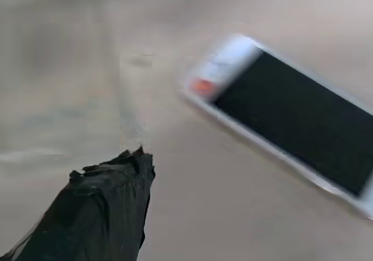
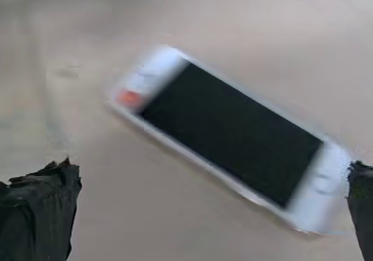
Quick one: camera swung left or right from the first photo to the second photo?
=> right
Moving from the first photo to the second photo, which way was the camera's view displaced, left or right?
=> right
